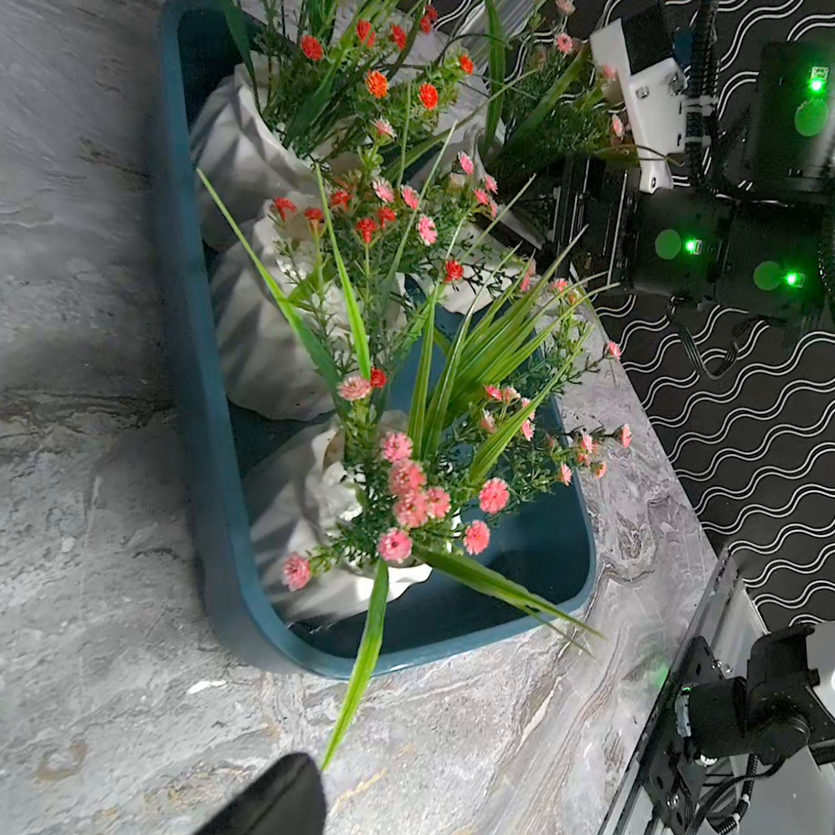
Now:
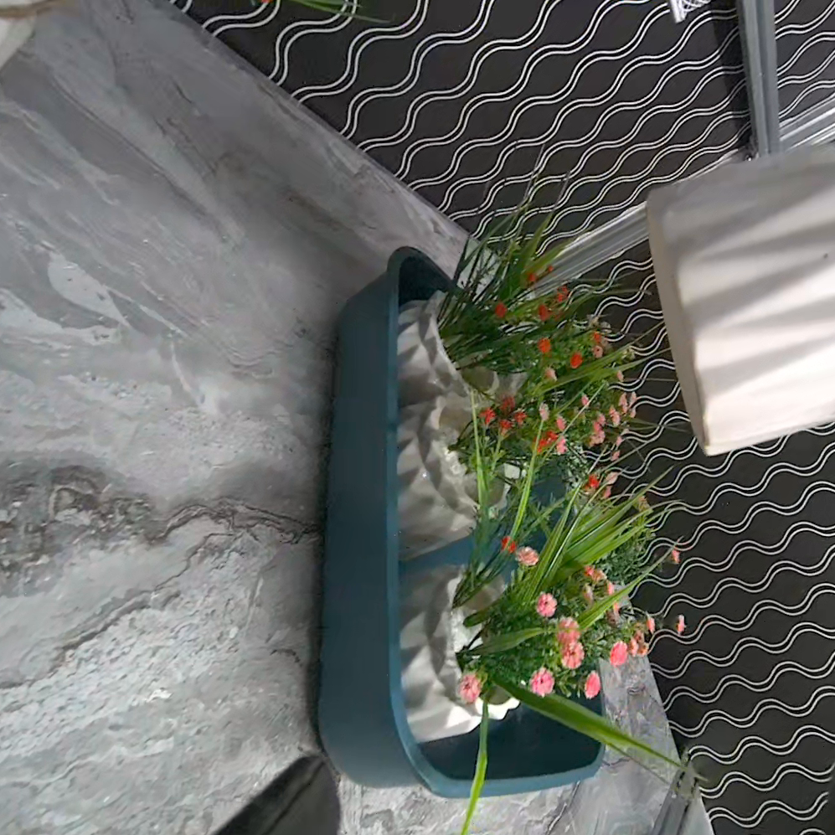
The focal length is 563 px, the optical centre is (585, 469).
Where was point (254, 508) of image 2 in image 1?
[65, 395]
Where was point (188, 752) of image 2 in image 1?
[31, 686]
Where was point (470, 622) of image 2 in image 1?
[348, 483]
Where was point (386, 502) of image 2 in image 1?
[201, 361]
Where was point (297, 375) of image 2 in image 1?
[99, 215]
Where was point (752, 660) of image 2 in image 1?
[785, 449]
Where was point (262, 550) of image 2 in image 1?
[91, 443]
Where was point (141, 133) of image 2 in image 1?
out of view
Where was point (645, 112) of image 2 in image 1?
out of view
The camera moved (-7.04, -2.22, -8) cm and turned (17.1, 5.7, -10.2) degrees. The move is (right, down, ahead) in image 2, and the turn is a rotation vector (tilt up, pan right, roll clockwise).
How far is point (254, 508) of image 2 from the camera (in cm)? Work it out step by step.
Match in image 1: (65, 395)
Lens distortion: small
With the camera's turn undone = (65, 395) rotated by (-17.1, -5.7, 10.2) degrees = (-28, 460)
Disparity in x = -28 - 254 = -282 px
Pixels from centre = -28 - 585 = -613 px
Depth = (focal length * move right - pixels from centre * move ahead) / disparity = (563 * (-7.04) - (-613) * (-8)) / (-282) = (-3963.52 - 4904) / (-282) = -8867.52 / (-282) = 31.4 cm
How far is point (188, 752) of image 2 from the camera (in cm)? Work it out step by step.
Match in image 1: (31, 686)
Lens distortion: small, but non-square pixels can throw off triangulation
Estimated depth: about 24.2 cm
